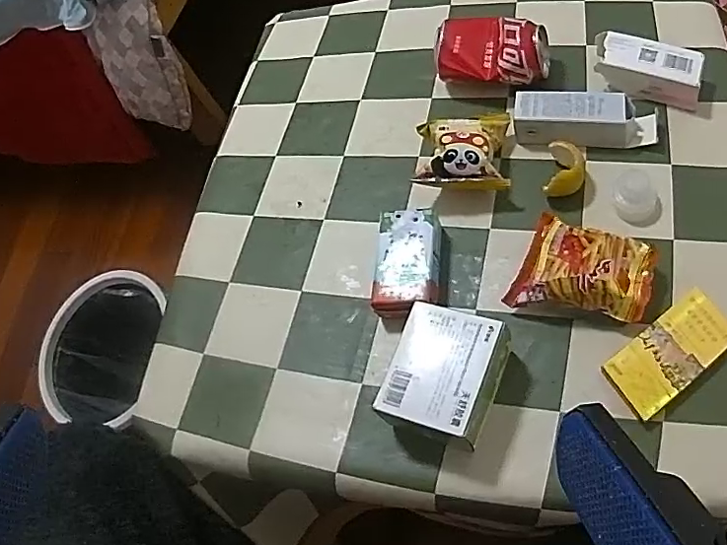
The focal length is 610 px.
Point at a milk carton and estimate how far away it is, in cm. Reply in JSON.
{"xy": [407, 262], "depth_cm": 47.7}
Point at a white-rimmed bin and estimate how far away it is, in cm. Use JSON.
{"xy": [98, 342], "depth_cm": 92.7}
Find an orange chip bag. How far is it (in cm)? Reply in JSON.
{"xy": [581, 267], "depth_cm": 42.8}
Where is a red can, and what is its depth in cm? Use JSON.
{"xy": [493, 48], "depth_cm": 54.7}
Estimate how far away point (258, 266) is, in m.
0.575
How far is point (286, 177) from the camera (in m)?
0.621
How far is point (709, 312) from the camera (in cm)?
37.3
